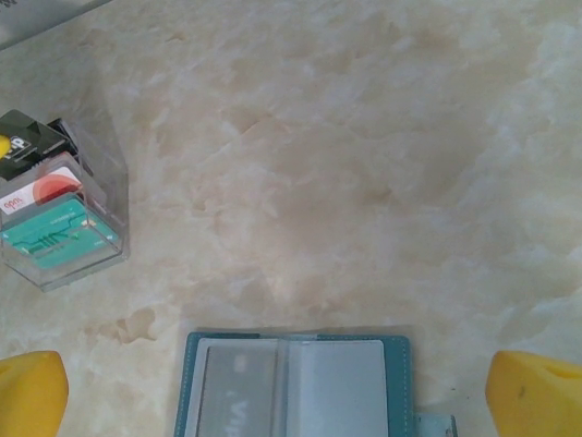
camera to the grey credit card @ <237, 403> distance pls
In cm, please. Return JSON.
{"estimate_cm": 27.4}
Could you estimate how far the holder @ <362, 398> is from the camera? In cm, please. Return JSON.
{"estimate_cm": 24.8}
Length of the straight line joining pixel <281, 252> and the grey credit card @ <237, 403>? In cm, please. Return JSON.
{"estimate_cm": 10.6}
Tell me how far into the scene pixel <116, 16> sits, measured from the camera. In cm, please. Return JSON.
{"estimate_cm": 53.2}
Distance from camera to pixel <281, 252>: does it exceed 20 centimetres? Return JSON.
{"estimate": true}
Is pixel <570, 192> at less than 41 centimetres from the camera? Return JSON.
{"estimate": true}
